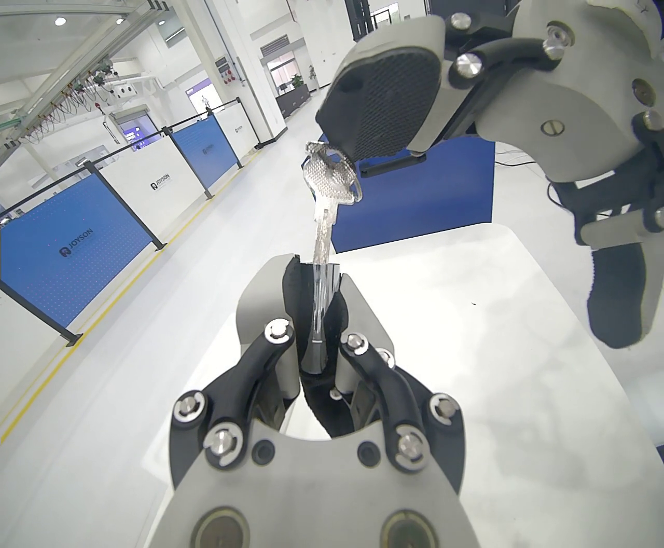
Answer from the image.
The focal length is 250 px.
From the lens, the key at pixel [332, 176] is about 0.12 m away.
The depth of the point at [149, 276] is 2.67 m.
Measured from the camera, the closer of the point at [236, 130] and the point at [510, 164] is the point at [510, 164].
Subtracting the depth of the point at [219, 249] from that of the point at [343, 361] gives -2.41 m.
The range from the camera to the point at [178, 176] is 3.65 m.
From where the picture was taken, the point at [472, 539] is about 0.04 m away.
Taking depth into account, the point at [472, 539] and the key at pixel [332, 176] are 0.13 m apart.
